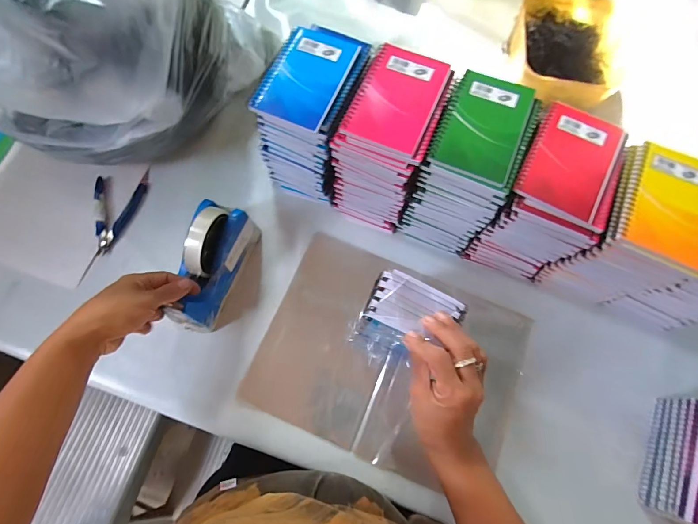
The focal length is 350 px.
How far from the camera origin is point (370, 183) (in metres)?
0.433

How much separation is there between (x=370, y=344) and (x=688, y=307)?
376 millimetres

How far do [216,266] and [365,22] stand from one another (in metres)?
0.538

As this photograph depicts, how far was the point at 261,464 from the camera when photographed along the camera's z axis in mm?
566

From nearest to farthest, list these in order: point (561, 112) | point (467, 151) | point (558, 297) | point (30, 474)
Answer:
point (30, 474), point (467, 151), point (561, 112), point (558, 297)

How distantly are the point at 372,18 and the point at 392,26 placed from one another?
43mm

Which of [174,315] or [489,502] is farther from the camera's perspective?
[174,315]

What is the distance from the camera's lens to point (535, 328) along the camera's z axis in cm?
49.5

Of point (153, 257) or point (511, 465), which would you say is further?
point (153, 257)

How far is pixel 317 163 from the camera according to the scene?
45.6cm

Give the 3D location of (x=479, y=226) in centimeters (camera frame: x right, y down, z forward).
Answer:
(15.6, -4.3, 43.9)

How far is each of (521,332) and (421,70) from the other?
0.359m

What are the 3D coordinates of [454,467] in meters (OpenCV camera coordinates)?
(0.095, 0.187, 0.325)

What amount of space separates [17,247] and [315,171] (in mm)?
435

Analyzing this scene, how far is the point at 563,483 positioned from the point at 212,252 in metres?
0.511

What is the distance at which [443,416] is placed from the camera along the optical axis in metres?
0.316

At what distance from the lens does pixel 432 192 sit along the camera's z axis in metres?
0.415

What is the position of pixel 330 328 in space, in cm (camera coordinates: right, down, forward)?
(-2.6, 9.1, 48.1)

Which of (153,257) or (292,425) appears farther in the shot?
(153,257)

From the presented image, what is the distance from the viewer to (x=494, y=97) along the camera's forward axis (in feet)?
1.304

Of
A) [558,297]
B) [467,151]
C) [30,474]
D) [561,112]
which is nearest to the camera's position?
[30,474]

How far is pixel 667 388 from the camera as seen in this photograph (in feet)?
1.559

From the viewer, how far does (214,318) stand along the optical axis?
461 millimetres
